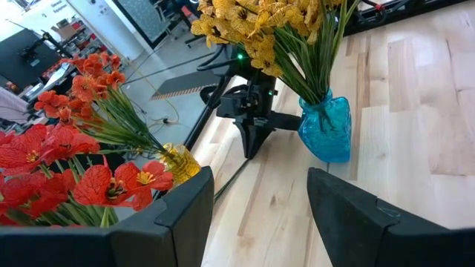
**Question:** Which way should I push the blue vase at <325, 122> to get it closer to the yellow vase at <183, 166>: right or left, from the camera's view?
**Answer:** Left

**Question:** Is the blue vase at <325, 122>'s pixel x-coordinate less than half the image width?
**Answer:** No

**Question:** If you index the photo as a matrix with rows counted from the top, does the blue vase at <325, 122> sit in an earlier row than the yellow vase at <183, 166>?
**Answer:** Yes

